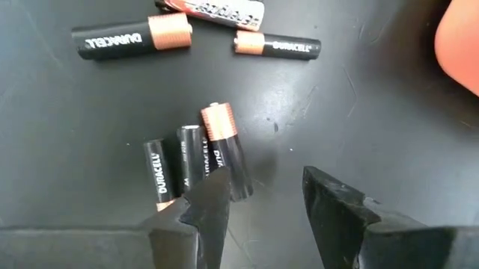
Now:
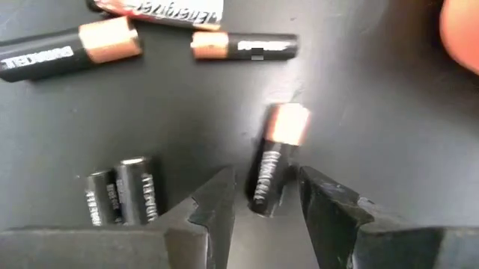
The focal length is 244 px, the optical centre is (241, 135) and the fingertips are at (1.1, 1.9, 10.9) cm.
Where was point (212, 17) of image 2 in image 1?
[254, 20]
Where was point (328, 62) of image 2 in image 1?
[342, 65]
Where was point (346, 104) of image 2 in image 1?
[354, 103]
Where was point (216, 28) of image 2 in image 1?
[256, 29]
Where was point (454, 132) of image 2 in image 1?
[438, 131]
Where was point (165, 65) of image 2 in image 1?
[209, 55]
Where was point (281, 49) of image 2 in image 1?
[307, 51]
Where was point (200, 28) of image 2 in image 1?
[243, 27]
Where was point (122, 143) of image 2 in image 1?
[171, 117]
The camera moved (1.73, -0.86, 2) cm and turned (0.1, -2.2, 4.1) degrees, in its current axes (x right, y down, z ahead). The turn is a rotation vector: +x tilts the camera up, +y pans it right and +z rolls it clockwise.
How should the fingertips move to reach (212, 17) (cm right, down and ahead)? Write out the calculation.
Same point in image 1: (254, 20)
Lens distortion: small
Without the rotation = (254, 20) rotated by (-0.1, 2.2, -4.1) degrees = (255, 19)
Parallax in x = 255 - 212 = 43 px
Pixels from centre = 255 - 241 = 14 px
Depth = (focal length * move right - pixels from centre * move ahead) / parallax = (244 * 1.73 - 14 * 2) / 43 = (422.12 - 28) / 43 = 394.12 / 43 = 9.2 cm
Right of the camera = (x - centre x) * depth / focal length = (212 - 241) * 9.2 / 244 = -1.1 cm
Down from the camera = (y - centre y) * depth / focal length = (17 - 135) * 9.2 / 244 = -4.4 cm
From the fingertips = (right, down, depth) - fingertips = (-1.1, -4.4, 9.2) - (1.1, 1.9, 10.9) = (-2.2, -6.3, -1.7) cm
Would the fingertips close on that exact spot? no
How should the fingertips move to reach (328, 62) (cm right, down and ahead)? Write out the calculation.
Same point in image 1: (342, 65)
Lens distortion: small
Without the rotation = (342, 65) rotated by (-0.1, 2.2, -4.1) degrees = (348, 57)
Parallax in x = 348 - 328 = 20 px
Pixels from centre = 348 - 241 = 107 px
Depth = (focal length * move right - pixels from centre * move ahead) / parallax = (244 * 1.73 - 107 * 2) / 20 = (422.12 - 214) / 20 = 208.12 / 20 = 10.4 cm
Right of the camera = (x - centre x) * depth / focal length = (328 - 241) * 10.4 / 244 = 3.7 cm
Down from the camera = (y - centre y) * depth / focal length = (62 - 135) * 10.4 / 244 = -3.1 cm
From the fingertips = (right, down, depth) - fingertips = (3.7, -3.1, 10.4) - (1.1, 1.9, 10.9) = (2.6, -5.0, -0.5) cm
Would the fingertips close on that exact spot? no
